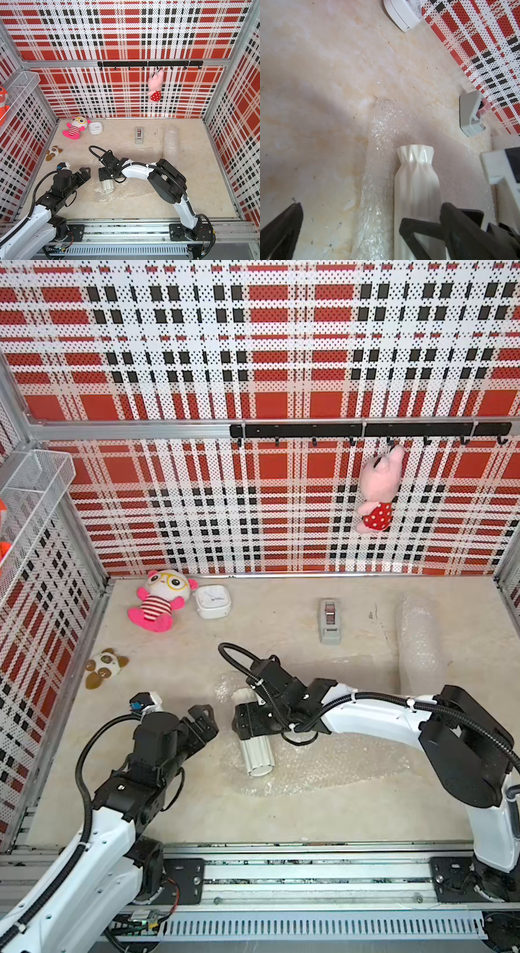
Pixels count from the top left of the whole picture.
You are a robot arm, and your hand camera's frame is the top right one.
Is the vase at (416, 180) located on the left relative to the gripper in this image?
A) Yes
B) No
B) No
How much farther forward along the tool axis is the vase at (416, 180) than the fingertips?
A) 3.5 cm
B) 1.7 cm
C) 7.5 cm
C) 7.5 cm
